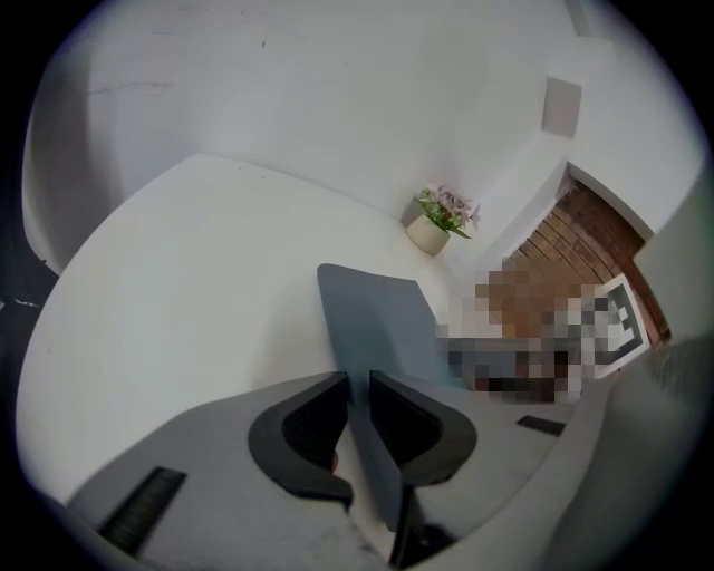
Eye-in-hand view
the camera and the notebook @ <374, 318> more than 8.8cm apart?
yes

what's the real distance the spot at pixel <335, 252> to the notebook @ <374, 318>
Give it in cm. Digits only.
11.0

Which is closest to the camera between the spot at pixel <297, 151> and the spot at pixel <311, 365>?
spot at pixel <311, 365>

the camera and the spot at pixel <505, 196> less than 20cm apart?
no

Compared with the spot at pixel <489, 193>, is the spot at pixel <417, 133> closer to the camera?
yes

How far from the camera would you say the spot at pixel <335, 252> is in cm? Digits only.
22.2

